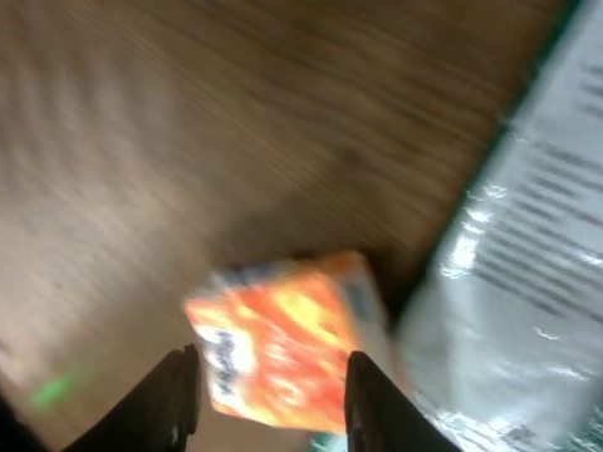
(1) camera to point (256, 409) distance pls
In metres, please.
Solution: 0.150 m
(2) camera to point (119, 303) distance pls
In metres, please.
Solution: 0.203 m
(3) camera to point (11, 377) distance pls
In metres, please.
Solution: 0.273 m
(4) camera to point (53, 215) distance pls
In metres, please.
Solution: 0.207 m
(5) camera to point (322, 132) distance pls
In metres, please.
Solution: 0.138 m
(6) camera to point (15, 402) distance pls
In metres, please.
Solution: 0.282 m
